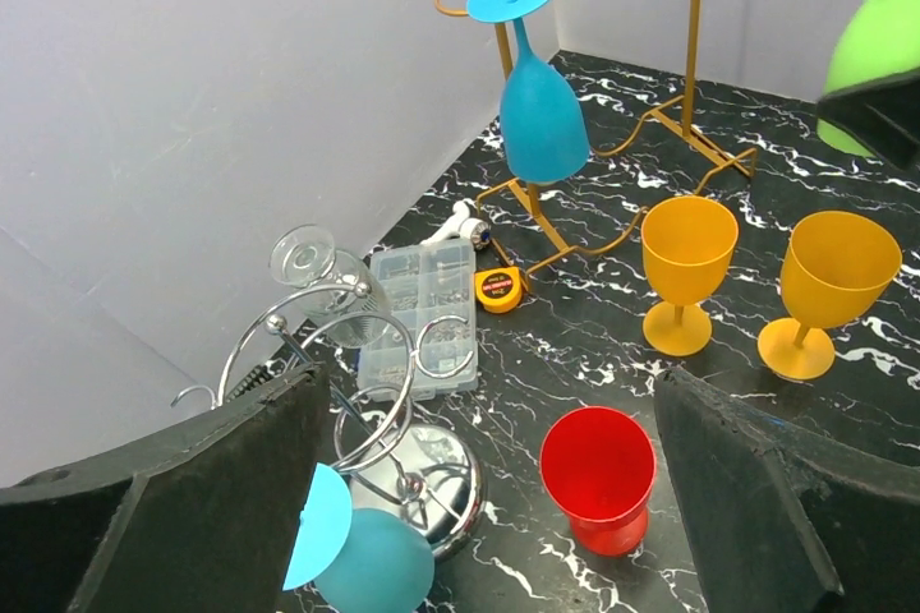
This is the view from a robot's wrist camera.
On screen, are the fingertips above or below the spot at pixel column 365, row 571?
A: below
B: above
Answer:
B
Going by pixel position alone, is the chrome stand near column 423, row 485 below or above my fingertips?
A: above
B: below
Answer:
B
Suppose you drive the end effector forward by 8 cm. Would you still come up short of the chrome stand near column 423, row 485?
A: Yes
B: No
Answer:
A
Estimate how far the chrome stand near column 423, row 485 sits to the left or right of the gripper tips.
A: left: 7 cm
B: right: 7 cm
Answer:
A
